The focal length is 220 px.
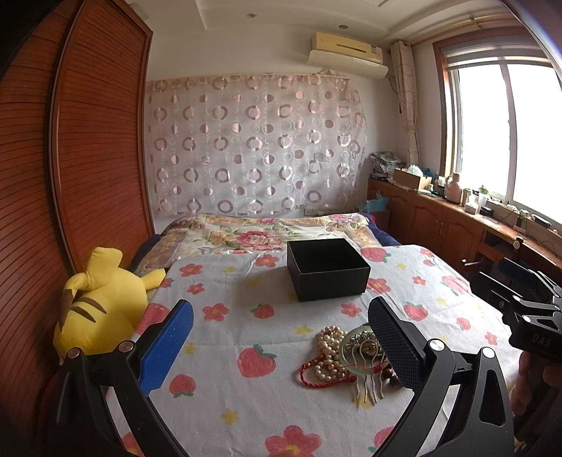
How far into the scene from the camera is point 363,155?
214.6 centimetres

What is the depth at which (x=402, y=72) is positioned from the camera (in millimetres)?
1510

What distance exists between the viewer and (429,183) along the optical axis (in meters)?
1.584

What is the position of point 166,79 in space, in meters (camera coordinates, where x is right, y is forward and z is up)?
(-1.167, 1.525, 1.626)

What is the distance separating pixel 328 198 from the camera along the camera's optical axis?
227.6 cm

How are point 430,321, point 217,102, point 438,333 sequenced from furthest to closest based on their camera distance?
1. point 217,102
2. point 430,321
3. point 438,333

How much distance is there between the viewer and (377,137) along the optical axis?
2.086 m

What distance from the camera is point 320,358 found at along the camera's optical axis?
9.57 inches

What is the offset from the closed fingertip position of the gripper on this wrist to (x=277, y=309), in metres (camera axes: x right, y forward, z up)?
(-0.005, 0.209, -0.080)

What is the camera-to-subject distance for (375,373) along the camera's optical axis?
21.6 cm

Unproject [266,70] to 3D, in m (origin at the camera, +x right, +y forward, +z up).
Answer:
(-0.142, 1.677, 1.693)

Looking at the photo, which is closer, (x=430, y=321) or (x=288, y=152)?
(x=430, y=321)

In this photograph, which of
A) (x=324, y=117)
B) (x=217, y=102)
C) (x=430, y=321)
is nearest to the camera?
(x=430, y=321)

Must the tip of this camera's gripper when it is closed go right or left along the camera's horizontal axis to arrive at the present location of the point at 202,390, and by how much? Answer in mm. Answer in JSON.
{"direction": "left", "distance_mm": 91}

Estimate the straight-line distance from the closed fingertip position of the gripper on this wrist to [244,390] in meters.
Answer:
0.164

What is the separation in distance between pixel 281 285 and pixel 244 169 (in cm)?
186.6

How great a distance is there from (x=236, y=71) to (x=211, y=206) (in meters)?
1.445

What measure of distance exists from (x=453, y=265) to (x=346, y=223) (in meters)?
0.878

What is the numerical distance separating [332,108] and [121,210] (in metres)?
2.082

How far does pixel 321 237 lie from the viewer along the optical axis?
1.276 metres

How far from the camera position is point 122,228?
34.49 inches

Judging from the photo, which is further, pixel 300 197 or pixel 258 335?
pixel 300 197

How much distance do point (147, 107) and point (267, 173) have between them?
1.508 m

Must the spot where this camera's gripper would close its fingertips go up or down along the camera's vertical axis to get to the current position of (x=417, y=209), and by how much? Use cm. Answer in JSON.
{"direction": "up", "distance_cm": 28.5}

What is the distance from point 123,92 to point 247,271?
1130 mm

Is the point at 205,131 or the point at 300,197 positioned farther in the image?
the point at 300,197

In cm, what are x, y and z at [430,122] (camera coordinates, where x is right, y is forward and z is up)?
(151.6, 154.8, 118.1)
